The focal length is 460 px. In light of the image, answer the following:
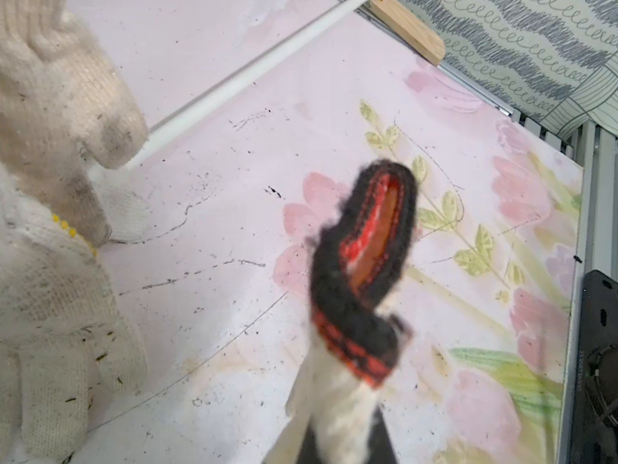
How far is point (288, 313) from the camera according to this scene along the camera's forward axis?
332mm

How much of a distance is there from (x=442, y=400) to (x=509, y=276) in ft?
0.420

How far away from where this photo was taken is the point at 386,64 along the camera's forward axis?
1.547ft

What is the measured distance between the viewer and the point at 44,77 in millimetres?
179

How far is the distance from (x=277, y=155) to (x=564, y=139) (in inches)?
16.50

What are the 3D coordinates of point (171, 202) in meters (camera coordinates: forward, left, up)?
(0.339, 0.097, 0.022)

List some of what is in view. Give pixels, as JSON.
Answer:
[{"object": "cream glove", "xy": [364, 264]}]

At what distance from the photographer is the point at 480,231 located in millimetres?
415

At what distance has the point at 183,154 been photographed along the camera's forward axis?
1.171ft

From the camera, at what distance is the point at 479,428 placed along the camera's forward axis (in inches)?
13.43

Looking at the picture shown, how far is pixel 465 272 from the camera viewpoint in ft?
1.287

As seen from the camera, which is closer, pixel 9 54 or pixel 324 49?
pixel 9 54

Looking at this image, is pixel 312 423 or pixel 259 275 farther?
pixel 259 275

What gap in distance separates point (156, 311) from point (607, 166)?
1.653 feet

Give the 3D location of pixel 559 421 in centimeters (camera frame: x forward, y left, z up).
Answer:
(36.2, -19.3, -13.3)

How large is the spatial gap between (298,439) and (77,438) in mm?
201

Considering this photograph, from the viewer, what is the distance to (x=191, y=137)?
0.365m

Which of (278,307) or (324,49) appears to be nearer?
(278,307)
